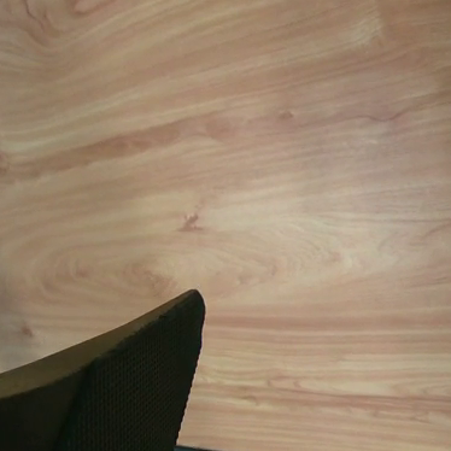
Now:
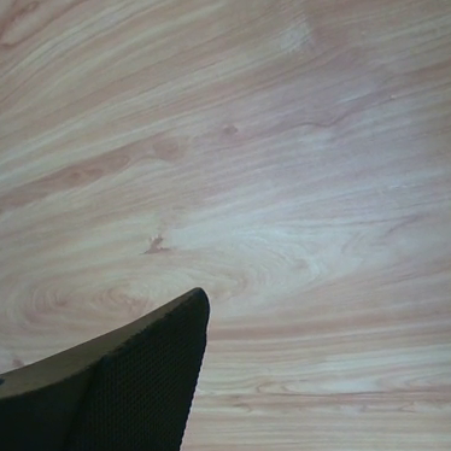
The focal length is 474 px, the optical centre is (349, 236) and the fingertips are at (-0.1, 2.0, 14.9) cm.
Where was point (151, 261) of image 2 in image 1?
[181, 239]
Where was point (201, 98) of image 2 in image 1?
[262, 81]
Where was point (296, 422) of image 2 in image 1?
[302, 421]
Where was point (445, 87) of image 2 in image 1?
out of view
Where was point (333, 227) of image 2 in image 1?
[373, 222]
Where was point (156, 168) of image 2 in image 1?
[204, 146]
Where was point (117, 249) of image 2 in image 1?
[150, 223]
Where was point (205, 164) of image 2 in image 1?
[255, 147]
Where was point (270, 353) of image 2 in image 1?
[288, 346]
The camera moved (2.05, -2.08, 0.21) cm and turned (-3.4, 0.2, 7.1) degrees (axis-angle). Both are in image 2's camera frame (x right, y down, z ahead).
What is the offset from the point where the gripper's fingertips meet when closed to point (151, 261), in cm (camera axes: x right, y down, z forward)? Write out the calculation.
Same point in image 1: (181, 239)
Lens distortion: small
Corrected for the turn = (181, 239) rotated by (3.4, -0.2, -7.1) degrees = (179, 232)
Parallax in y = 232 - 261 = -29 px
Pixels from centre = 232 - 236 = -4 px
Depth = (focal length * move down - pixels from centre * move ahead) / parallax = (474 * (-2.08) - (-4) * 0.21) / (-29) = (-985.92 - (-0.84)) / (-29) = -985.08 / (-29) = 34.0 cm
Right of the camera = (x - centre x) * depth / focal length = (151 - 349) * 34.0 / 474 = -14.2 cm
Down from the camera = (y - centre y) * depth / focal length = (261 - 236) * 34.0 / 474 = 1.8 cm
Offset = (right, down, depth) - fingertips = (-14.2, 1.8, 34.0) - (-0.1, 2.0, 14.9) = (-14.1, -0.2, 19.1) cm
Is that point where the fingertips would close? no
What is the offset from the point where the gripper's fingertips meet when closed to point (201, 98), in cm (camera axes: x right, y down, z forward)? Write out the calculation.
Same point in image 1: (262, 81)
Lens distortion: small
Corrected for the turn = (262, 81) rotated by (3.4, -0.2, -7.1) degrees = (238, 62)
Parallax in x = 238 - 201 = 37 px
Pixels from centre = 238 - 349 = -111 px
Depth = (focal length * move right - pixels from centre * move ahead) / parallax = (474 * 2.05 - (-111) * 0.21) / 37 = (971.7 - (-23.31)) / 37 = 995.01 / 37 = 26.9 cm
Right of the camera = (x - centre x) * depth / focal length = (201 - 349) * 26.9 / 474 = -8.4 cm
Down from the camera = (y - centre y) * depth / focal length = (98 - 236) * 26.9 / 474 = -7.8 cm
Offset = (right, down, depth) - fingertips = (-8.4, -7.8, 26.9) - (-0.1, 2.0, 14.9) = (-8.3, -9.8, 12.0) cm
Is that point where the fingertips would close? no
